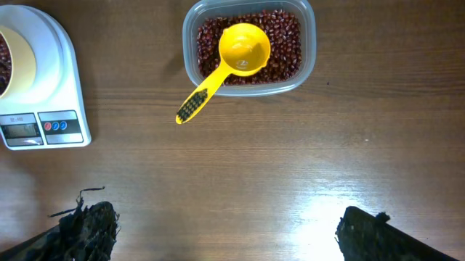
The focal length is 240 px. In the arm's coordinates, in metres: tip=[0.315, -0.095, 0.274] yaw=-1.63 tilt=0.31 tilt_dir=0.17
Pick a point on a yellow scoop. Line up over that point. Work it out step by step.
Yellow scoop: at (244, 40)
Where the gripper would land: (244, 129)
Offset right in the picture ≈ 0.000 m
Offset up in the picture ≈ 0.121 m
Picture right, in the arm's axes = (cos(yaw), sin(yaw)) = (cos(-1.63), sin(-1.63)) = (-0.059, -0.998)
Picture up, in the arm's axes = (-sin(yaw), cos(yaw)) = (0.998, -0.059)
Move = offset right · picture right + offset up · picture up = 0.000 · (-0.059, -0.998) + 0.121 · (0.998, -0.059) = (0.121, -0.007) m
Target = tip + move = (0.315, -0.095) + (0.121, -0.007) = (0.436, -0.102) m
Length of the move = √(0.121² + (-0.007)²) = 0.121 m
Lined up already (within 0.02 m)? 0.121 ≥ 0.02, so no
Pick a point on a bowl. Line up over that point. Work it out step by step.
Bowl: at (23, 58)
Where the gripper would land: (244, 129)
Offset right in the picture ≈ -0.304 m
Offset up in the picture ≈ 0.103 m
Picture right, in the arm's axes = (cos(yaw), sin(yaw)) = (cos(-1.63), sin(-1.63)) = (-0.059, -0.998)
Picture up, in the arm's axes = (-sin(yaw), cos(yaw)) = (0.998, -0.059)
Move = offset right · picture right + offset up · picture up = -0.304 · (-0.059, -0.998) + 0.103 · (0.998, -0.059) = (0.121, 0.297) m
Target = tip + move = (0.315, -0.095) + (0.121, 0.297) = (0.436, 0.202) m
Length of the move = √(0.121² + 0.297²) = 0.321 m
Lined up already (within 0.02 m)? 0.321 ≥ 0.02, so no
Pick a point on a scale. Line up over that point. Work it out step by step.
Scale: at (42, 114)
Where the gripper would land: (244, 129)
Offset right in the picture ≈ -0.329 m
Offset up in the picture ≈ 0.022 m
Picture right, in the arm's axes = (cos(yaw), sin(yaw)) = (cos(-1.63), sin(-1.63)) = (-0.059, -0.998)
Picture up, in the arm's axes = (-sin(yaw), cos(yaw)) = (0.998, -0.059)
Move = offset right · picture right + offset up · picture up = -0.329 · (-0.059, -0.998) + 0.022 · (0.998, -0.059) = (0.041, 0.327) m
Target = tip + move = (0.315, -0.095) + (0.041, 0.327) = (0.356, 0.232) m
Length of the move = √(0.041² + 0.327²) = 0.330 m
Lined up already (within 0.02 m)? 0.330 ≥ 0.02, so no
